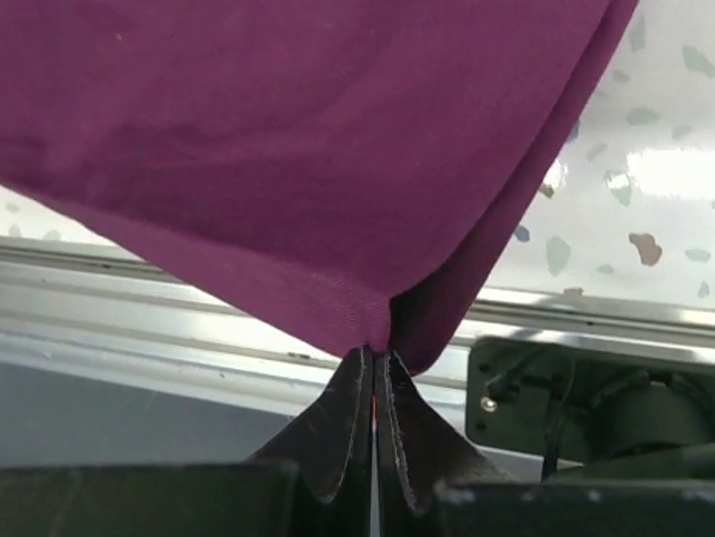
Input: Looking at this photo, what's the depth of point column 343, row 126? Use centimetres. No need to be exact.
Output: From where the picture was taken, point column 343, row 126 is about 30 cm away.
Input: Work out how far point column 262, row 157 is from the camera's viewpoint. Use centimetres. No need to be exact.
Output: Seen from the camera, point column 262, row 157 lies at a depth of 32 cm.
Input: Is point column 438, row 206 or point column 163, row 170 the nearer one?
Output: In the comparison between point column 438, row 206 and point column 163, row 170, the closer to the camera is point column 438, row 206.
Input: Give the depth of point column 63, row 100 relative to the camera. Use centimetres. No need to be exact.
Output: The z-distance from the camera to point column 63, row 100 is 36 cm.
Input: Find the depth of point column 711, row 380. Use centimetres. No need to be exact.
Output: Measured from the camera, point column 711, row 380 is 31 cm away.
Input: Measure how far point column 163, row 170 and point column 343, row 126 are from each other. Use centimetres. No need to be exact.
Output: The vector from point column 163, row 170 to point column 343, row 126 has a length of 11 cm.
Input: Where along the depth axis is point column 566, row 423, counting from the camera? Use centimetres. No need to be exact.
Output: From the viewpoint of this photo, point column 566, row 423 is 34 cm away.
